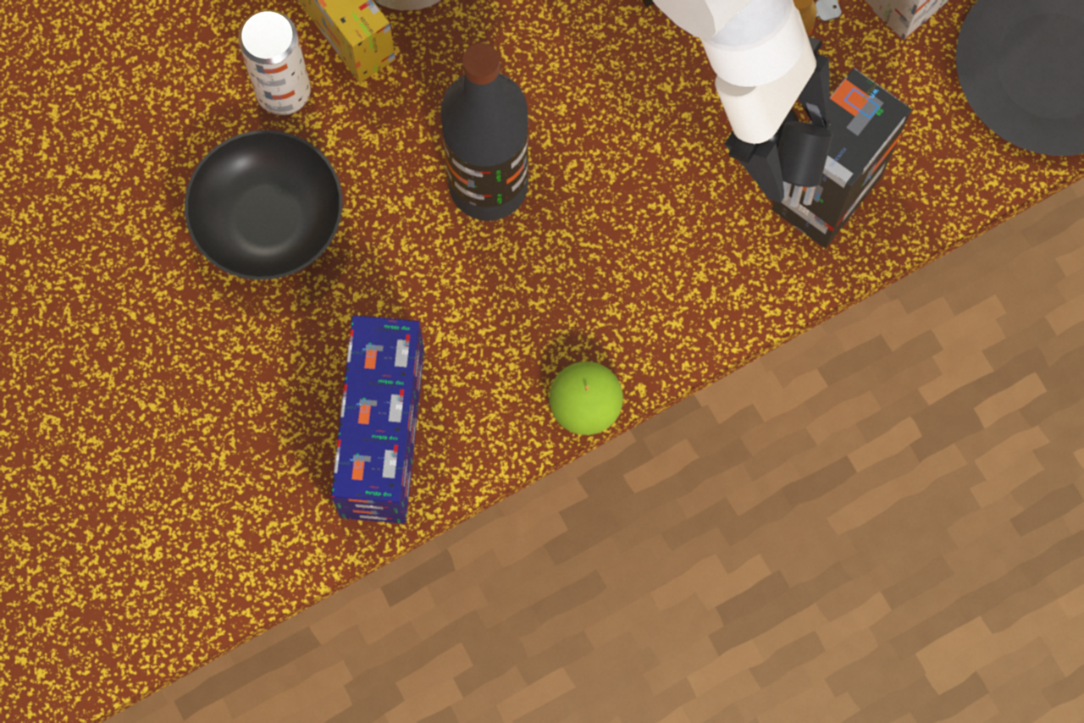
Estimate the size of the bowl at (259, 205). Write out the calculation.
Actual size: about 14.6 cm
Edges: (185, 205), (341, 205)
Size in the image = 341 - 185 = 156 px
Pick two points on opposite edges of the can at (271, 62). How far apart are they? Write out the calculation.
Actual size: about 5.1 cm
Edges: (248, 70), (301, 54)
Size in the image = sqrt((301 - 248)^2 + (70 - 54)^2) = 55 px
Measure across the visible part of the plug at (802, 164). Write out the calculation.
Actual size: about 3.5 cm
Edges: (779, 159), (823, 170)
Size in the image = sqrt((823 - 779)^2 + (170 - 159)^2) = 45 px
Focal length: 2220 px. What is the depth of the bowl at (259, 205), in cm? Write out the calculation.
Distance = focal length * actual size / size in the image = 2220 * 14.6 / 156 = 207.8 cm
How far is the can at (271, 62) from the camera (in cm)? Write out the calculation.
Distance = focal length * actual size / size in the image = 2220 * 5.1 / 55 = 205.9 cm
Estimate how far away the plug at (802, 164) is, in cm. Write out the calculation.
Distance = focal length * actual size / size in the image = 2220 * 3.5 / 45 = 172.7 cm
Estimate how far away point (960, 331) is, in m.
2.81
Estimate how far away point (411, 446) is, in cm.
201.0
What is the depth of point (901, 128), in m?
1.98
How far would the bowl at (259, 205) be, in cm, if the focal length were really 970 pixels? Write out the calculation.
Distance = focal length * actual size / size in the image = 970 * 14.6 / 156 = 90.8 cm
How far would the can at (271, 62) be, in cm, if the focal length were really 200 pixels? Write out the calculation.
Distance = focal length * actual size / size in the image = 200 * 5.1 / 55 = 18.5 cm
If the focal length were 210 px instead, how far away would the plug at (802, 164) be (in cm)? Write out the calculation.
Distance = focal length * actual size / size in the image = 210 * 3.5 / 45 = 16.3 cm
